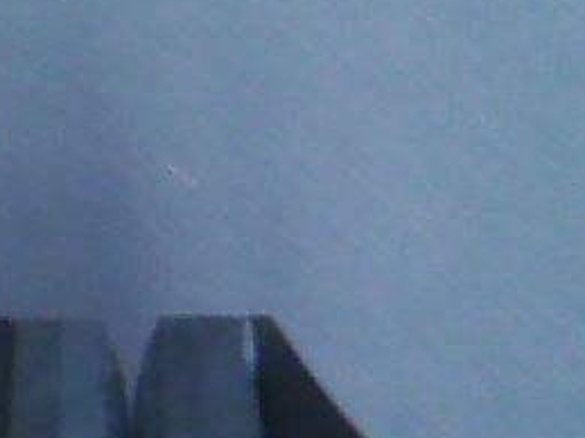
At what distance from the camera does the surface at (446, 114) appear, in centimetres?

Around 51.3 centimetres.

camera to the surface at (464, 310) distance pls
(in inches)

Around 18.9 inches.

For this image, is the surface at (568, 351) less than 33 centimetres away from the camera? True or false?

False.

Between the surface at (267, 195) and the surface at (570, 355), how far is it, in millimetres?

Around 136 millimetres.

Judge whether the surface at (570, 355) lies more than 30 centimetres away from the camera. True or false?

True.

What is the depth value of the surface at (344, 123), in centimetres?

Around 49.8 centimetres.

